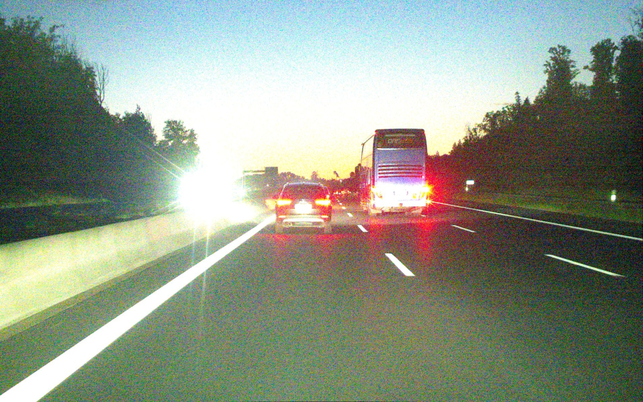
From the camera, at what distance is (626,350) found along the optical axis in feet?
34.7

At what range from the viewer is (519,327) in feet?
40.0

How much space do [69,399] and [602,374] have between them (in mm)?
4216

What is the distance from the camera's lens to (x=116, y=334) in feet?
37.6

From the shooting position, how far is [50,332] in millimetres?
11512

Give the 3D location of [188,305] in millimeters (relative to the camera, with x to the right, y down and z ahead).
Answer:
(-1617, 1328, 14156)

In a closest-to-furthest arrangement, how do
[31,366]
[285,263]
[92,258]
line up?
[31,366], [92,258], [285,263]

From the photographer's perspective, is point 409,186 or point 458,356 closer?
point 458,356

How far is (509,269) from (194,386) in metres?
12.5

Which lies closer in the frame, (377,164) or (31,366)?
(31,366)

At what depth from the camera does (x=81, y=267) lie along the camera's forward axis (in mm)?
16021

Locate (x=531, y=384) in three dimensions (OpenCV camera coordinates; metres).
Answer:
(1.62, 1.42, 8.76)

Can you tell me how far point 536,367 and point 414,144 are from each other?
137ft

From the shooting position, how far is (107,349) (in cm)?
1043

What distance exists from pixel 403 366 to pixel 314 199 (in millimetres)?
24105

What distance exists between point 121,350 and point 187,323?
199 cm

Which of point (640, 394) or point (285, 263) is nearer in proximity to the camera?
point (640, 394)

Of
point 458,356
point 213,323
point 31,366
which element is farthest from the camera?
point 213,323

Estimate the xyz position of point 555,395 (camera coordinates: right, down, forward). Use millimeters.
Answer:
(1712, 1429, 8317)

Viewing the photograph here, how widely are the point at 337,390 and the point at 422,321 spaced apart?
439 cm

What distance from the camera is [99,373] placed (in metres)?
9.06

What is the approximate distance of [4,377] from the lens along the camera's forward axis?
8.86 m

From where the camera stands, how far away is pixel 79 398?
8.06 m
